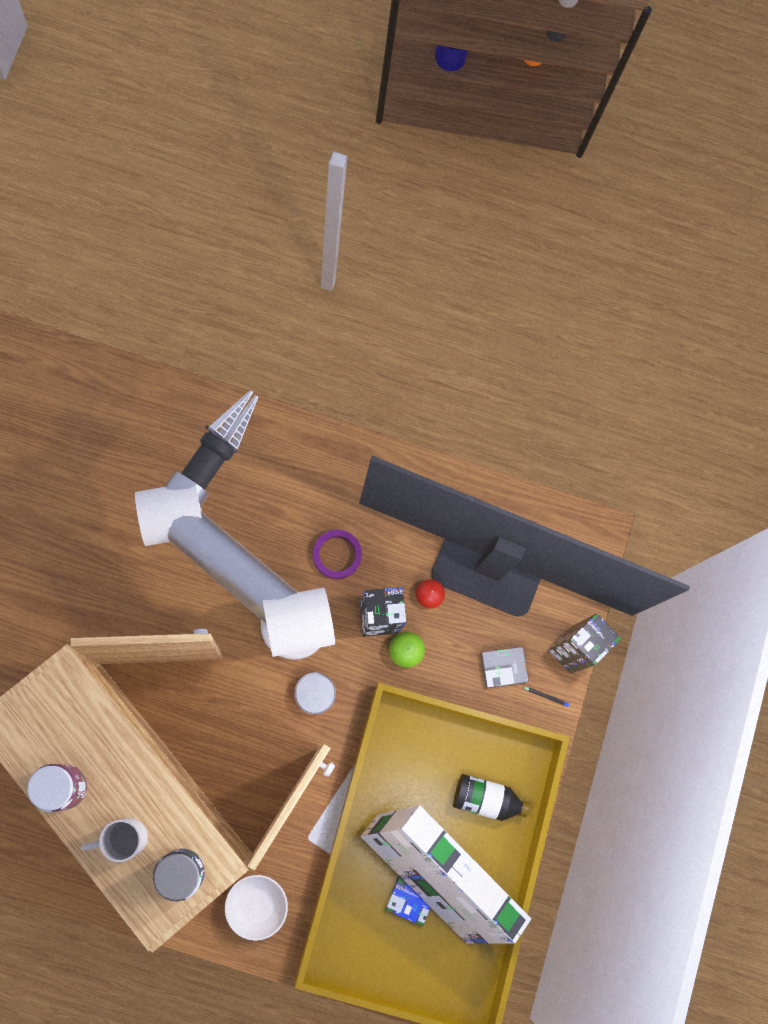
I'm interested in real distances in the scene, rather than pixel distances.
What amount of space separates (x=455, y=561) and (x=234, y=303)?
125.3cm

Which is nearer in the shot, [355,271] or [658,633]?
[658,633]

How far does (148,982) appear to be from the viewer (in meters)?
3.148

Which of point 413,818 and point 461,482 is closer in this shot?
point 413,818

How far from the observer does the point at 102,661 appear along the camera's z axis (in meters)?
2.503

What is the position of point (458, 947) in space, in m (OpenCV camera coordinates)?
(0.148, 0.865, 2.498)

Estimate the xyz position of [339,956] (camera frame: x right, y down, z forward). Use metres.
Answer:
(-0.088, 0.876, 2.478)

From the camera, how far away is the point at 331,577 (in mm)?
2616

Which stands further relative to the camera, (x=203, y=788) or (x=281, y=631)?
(x=203, y=788)

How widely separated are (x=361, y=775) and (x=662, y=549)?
4.279ft

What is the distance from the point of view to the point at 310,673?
8.389 feet

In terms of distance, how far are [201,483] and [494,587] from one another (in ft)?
2.219

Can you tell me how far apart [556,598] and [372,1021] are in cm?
127.6

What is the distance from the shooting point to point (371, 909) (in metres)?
2.500

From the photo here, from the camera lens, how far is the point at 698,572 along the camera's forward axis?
2.957 meters

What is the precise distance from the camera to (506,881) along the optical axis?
2.531m

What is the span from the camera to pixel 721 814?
229.1 cm
